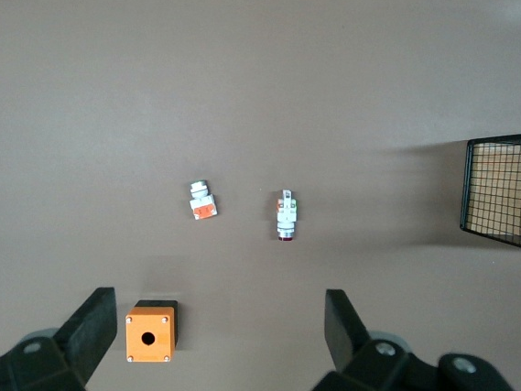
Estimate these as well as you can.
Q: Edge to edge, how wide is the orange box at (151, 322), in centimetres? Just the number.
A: 8.1
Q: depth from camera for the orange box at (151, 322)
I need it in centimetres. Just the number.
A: 56.5
